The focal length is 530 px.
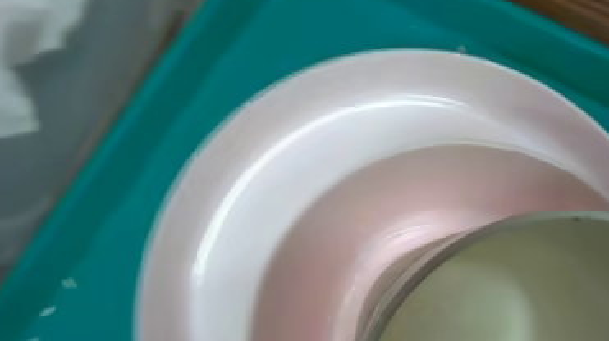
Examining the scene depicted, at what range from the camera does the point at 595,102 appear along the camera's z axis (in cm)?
19.4

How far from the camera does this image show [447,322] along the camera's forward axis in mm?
141

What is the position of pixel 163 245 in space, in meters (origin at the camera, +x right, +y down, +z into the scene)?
(-0.054, 0.029, 0.212)

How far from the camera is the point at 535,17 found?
0.654 feet

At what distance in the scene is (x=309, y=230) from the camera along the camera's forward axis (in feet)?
0.683

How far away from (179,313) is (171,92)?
3.83 inches

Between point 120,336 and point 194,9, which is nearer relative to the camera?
point 120,336

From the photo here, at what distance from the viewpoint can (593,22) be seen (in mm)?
207

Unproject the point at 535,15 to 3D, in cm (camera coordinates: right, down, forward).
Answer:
(8.9, -6.0, 19.9)

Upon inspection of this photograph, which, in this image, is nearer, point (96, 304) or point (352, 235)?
point (352, 235)

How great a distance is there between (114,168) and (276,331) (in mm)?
103

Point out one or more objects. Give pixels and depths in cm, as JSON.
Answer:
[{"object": "pale pink plate", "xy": [274, 243], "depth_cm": 21.2}]

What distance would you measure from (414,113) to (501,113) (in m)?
0.033

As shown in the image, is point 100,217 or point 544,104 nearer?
point 544,104

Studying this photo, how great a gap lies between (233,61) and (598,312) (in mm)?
184

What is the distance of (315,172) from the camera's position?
0.213m

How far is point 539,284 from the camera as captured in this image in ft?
0.424

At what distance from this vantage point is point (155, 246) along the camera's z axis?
0.211 m
